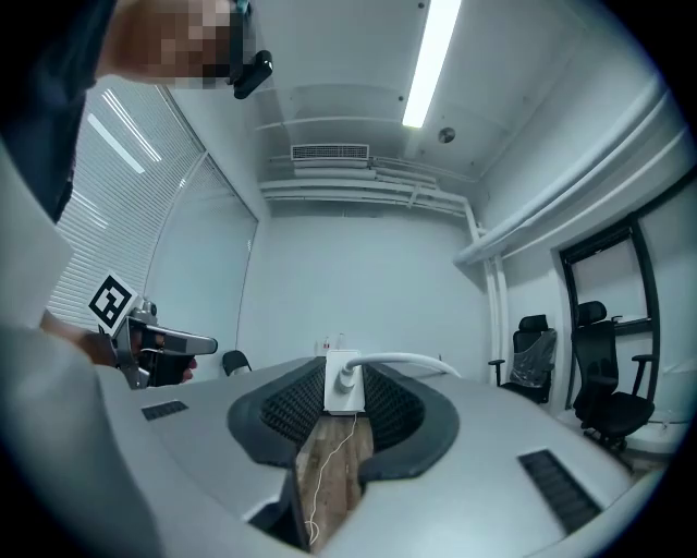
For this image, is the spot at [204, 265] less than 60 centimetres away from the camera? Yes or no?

No.

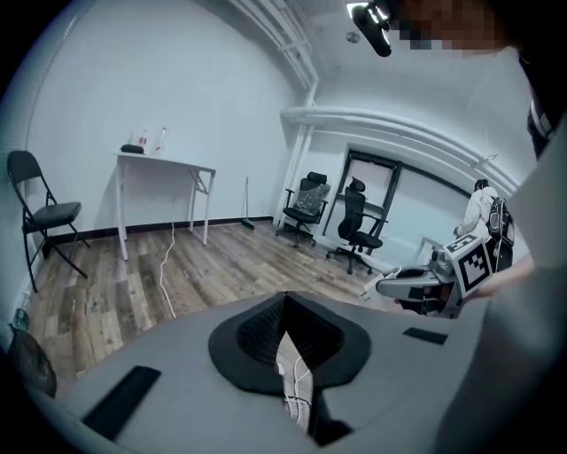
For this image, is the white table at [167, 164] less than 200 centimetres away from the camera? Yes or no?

Yes.

